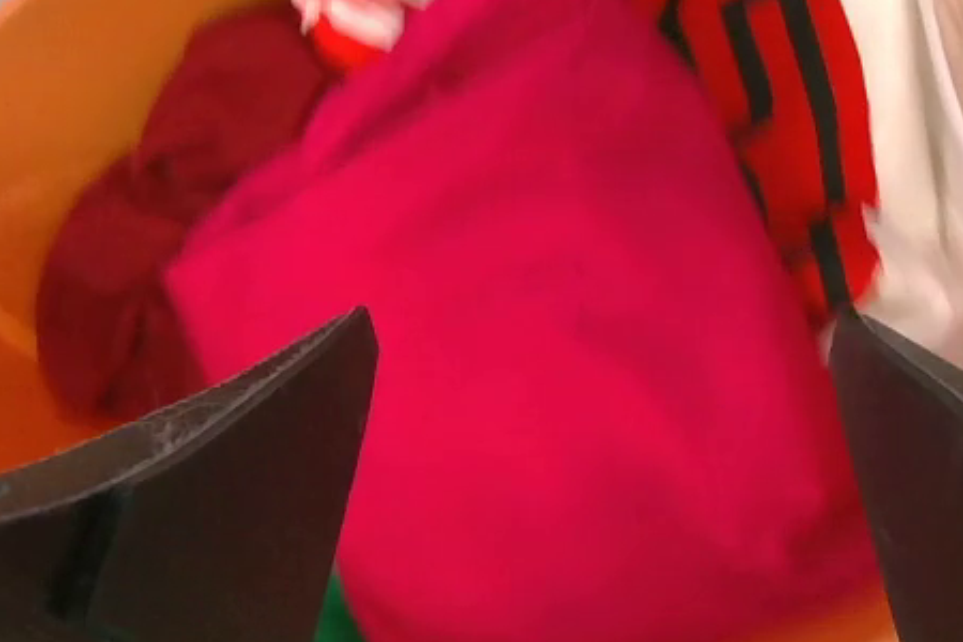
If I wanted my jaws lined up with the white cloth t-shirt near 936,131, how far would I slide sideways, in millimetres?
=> Looks like 95 mm to the right.
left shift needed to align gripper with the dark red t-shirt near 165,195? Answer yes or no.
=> Yes
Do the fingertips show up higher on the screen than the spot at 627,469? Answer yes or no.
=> Yes.
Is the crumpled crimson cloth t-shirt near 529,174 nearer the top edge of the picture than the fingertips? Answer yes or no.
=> Yes.
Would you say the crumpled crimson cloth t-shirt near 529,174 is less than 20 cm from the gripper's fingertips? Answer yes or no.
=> Yes
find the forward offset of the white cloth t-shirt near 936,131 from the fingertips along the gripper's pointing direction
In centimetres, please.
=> 9.1 cm from the fingertips.
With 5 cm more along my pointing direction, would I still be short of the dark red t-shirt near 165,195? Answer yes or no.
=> Yes
